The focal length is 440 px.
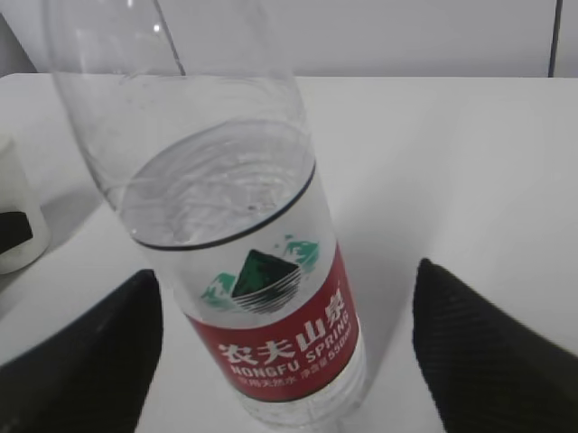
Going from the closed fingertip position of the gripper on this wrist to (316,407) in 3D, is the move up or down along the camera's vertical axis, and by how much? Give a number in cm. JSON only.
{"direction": "down", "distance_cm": 5.9}

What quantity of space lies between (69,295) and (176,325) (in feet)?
0.318

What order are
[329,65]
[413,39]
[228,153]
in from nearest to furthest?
[228,153], [413,39], [329,65]

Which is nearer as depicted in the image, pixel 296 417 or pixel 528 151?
pixel 296 417

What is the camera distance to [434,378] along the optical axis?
10.7cm

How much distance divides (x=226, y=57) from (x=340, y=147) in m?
0.224

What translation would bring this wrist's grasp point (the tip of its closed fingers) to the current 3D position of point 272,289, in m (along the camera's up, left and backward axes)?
(-0.001, 0.004, -0.011)

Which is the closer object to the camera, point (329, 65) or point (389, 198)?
point (389, 198)

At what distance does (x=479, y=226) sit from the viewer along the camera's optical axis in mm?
261

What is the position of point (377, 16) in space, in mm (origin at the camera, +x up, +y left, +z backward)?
(166, -78, -403)

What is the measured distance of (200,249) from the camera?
0.395 ft

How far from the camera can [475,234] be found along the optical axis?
257 millimetres

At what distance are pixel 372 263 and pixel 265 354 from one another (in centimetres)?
12.4

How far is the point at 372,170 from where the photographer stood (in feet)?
1.068

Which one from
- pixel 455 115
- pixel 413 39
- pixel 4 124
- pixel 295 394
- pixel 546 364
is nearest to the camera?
pixel 546 364

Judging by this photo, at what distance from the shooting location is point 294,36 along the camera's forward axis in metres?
0.457

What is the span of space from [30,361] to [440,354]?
84 mm

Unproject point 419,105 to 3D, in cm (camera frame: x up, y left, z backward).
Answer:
(8.0, -10.8, -37.5)

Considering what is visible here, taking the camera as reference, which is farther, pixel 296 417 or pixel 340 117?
pixel 340 117

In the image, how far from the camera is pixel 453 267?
243 millimetres

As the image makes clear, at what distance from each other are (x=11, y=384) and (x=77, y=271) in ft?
0.925

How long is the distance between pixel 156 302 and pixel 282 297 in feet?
0.128

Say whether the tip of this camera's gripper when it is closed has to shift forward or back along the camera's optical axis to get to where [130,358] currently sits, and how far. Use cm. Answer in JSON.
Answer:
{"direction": "back", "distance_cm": 2.3}

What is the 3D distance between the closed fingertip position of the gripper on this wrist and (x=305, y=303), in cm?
2.4

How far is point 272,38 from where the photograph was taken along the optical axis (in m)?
0.472

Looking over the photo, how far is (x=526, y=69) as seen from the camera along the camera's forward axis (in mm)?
373

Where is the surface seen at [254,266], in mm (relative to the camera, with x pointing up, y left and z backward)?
(-19, 10, -126)
